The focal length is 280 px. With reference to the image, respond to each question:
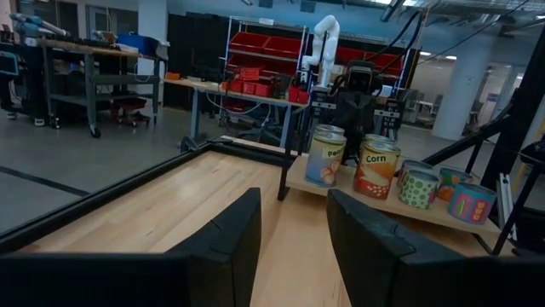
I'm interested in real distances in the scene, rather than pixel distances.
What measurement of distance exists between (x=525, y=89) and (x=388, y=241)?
2.542ft

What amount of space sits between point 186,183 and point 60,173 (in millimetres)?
2581

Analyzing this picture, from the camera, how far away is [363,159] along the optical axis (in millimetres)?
543

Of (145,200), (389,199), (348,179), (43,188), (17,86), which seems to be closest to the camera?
(145,200)

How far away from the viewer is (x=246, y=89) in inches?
133.02

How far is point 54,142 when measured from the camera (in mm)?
3132

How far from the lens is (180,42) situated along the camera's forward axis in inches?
170.50

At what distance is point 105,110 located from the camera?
4227 millimetres

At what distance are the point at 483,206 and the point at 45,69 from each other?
4586 mm

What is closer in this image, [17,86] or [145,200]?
[145,200]

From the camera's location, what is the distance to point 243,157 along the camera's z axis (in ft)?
2.633

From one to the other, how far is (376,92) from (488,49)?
5.286 meters

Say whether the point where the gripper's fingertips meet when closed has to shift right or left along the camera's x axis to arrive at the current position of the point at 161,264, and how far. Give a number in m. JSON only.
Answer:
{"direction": "left", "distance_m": 0.024}

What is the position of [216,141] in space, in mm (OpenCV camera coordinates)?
(-180, -47, 864)

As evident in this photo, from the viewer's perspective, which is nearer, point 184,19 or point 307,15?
point 184,19

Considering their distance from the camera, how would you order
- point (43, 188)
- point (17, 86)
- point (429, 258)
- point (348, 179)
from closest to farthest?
point (429, 258), point (348, 179), point (43, 188), point (17, 86)

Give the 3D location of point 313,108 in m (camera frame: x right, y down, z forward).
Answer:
(0.083, -0.100, 0.582)

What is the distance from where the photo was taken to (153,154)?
3244 millimetres

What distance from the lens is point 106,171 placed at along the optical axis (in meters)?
2.649

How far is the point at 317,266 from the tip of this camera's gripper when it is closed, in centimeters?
32.2

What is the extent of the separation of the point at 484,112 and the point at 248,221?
571.4 centimetres

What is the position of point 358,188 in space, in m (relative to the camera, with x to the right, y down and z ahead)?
(0.169, 0.065, 0.552)

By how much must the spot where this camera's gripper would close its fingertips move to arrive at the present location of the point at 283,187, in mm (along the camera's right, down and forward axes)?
(8, 44, 454)

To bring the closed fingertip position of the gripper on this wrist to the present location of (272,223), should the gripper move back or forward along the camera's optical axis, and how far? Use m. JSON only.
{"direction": "forward", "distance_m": 0.376}

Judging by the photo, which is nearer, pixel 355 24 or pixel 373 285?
pixel 373 285

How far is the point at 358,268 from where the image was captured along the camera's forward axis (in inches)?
3.11

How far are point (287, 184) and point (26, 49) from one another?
444.8 cm
